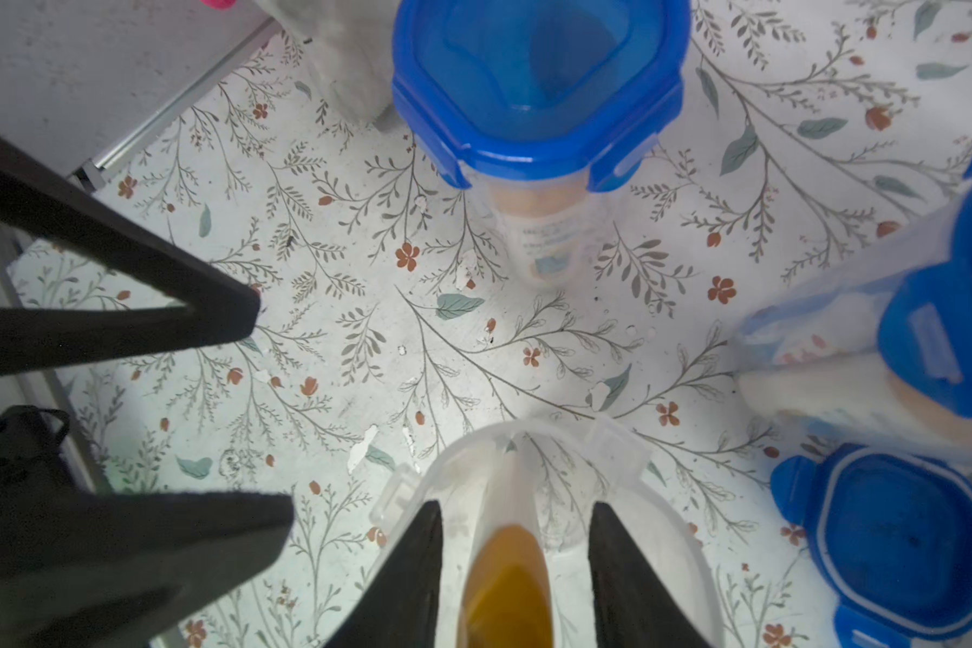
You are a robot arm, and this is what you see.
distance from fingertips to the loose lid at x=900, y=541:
9.1 inches.
